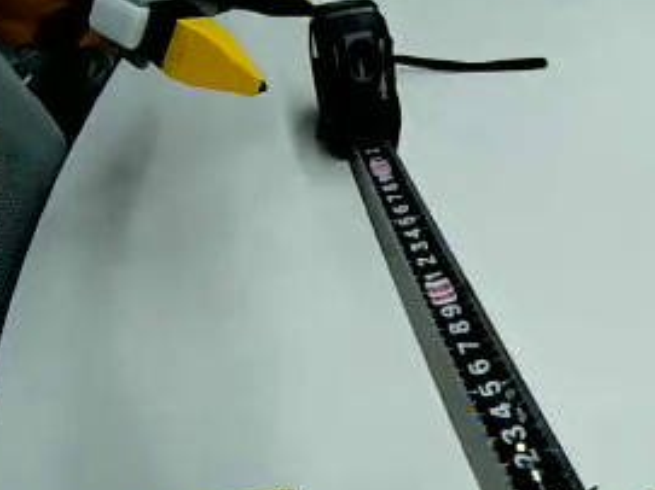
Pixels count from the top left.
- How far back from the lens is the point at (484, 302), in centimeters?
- 21.3cm.
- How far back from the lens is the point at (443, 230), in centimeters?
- 25.0cm.
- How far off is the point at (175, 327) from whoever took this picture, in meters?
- 0.233m.
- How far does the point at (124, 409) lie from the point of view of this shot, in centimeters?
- 20.4cm.
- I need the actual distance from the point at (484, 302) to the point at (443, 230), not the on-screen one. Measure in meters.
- 0.051m.
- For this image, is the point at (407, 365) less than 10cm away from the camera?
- Nope.
